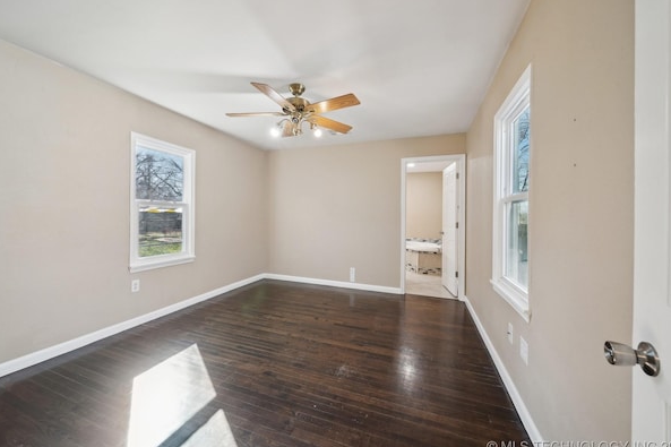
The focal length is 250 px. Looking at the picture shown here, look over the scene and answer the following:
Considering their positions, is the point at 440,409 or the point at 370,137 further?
the point at 370,137

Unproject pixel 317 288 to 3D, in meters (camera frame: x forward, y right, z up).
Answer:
(4.39, -0.32, -1.10)

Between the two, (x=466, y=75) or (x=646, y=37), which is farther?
(x=466, y=75)

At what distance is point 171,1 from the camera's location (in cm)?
149

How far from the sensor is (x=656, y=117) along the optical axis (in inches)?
20.1

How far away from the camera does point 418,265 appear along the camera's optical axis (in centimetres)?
568

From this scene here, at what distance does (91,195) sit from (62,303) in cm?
99

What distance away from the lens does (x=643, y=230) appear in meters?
0.56

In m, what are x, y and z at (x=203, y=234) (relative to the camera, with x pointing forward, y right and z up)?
(3.64, -1.92, -0.16)

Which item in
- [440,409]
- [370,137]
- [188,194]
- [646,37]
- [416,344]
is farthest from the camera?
[370,137]

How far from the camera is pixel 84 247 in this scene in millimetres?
2334

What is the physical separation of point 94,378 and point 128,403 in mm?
503

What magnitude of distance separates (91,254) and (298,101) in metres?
2.44

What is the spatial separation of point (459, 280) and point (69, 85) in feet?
16.3

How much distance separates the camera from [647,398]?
1.80 ft

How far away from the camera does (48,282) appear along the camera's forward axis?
2115 mm

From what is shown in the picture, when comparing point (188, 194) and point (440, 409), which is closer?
point (440, 409)

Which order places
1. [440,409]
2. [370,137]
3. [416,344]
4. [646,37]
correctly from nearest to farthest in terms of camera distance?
[646,37]
[440,409]
[416,344]
[370,137]

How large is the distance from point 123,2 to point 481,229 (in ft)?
11.5

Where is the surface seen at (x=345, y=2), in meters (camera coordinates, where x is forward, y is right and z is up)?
(1.49, 0.06, 1.32)

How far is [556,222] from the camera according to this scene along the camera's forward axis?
123cm

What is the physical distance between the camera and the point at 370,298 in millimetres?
3884

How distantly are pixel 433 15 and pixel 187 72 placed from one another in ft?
6.72
